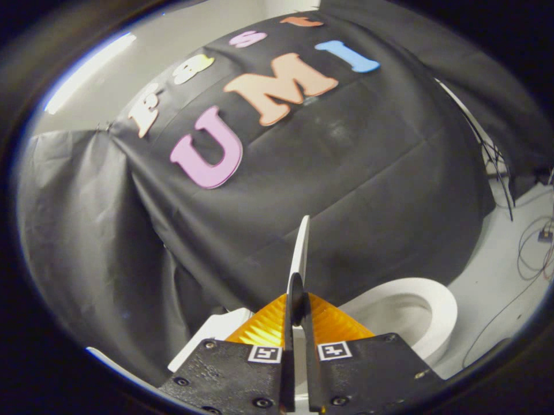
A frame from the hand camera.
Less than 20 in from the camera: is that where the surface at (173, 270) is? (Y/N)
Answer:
N
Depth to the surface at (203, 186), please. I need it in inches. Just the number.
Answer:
26.3
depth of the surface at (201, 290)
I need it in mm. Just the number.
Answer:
638
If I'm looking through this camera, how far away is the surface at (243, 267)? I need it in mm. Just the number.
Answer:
662
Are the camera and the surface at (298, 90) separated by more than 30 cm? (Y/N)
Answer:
Y
